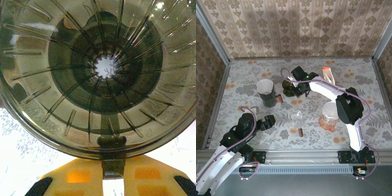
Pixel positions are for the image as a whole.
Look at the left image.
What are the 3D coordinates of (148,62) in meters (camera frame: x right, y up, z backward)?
(0.041, 0.029, -0.126)

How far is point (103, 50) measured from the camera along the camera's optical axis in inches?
5.62

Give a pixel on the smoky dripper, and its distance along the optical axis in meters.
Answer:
(105,73), 0.150 meters

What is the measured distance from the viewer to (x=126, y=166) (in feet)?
0.232

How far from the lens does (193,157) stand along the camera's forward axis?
0.154 metres

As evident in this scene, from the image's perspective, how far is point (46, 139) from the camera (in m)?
0.076

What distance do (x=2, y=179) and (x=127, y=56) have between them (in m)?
0.185

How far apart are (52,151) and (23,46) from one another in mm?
116

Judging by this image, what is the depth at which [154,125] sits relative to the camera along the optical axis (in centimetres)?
8.4

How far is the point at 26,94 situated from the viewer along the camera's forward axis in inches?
3.60

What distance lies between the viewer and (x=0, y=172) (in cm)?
18.1

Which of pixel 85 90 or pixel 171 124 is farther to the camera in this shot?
pixel 85 90

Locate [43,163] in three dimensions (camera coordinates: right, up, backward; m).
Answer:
(-0.058, -0.070, -0.174)

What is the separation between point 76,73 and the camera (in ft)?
0.459

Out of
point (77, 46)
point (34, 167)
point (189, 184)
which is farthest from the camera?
point (34, 167)

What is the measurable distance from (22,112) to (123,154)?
0.052 meters

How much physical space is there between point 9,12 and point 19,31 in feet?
0.037

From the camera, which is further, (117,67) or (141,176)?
(117,67)
